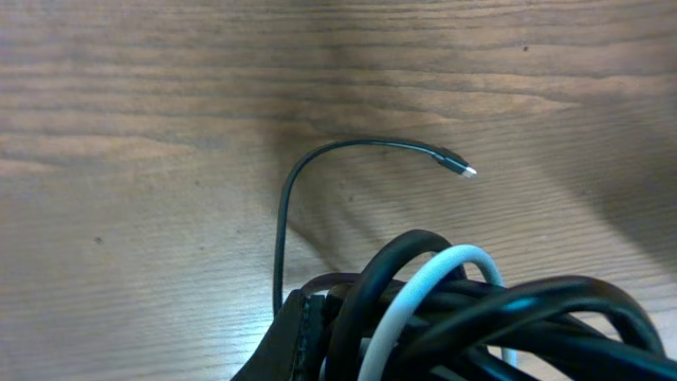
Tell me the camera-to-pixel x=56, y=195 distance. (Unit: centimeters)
The camera is 21.5 cm from pixel x=56, y=195.
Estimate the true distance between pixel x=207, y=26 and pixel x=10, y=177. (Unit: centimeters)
15.6 cm or so.
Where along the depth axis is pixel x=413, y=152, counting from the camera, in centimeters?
Approximately 24.5 cm.
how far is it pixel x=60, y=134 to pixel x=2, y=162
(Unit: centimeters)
approx 3.7 cm
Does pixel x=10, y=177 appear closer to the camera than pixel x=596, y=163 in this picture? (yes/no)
yes
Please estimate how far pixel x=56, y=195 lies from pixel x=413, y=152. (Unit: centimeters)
Straight line: 23.5 cm.
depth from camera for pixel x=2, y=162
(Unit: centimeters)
Pixel x=2, y=162 sits about 21.2 cm away.
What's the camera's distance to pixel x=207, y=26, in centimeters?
23.2 cm, roughly.
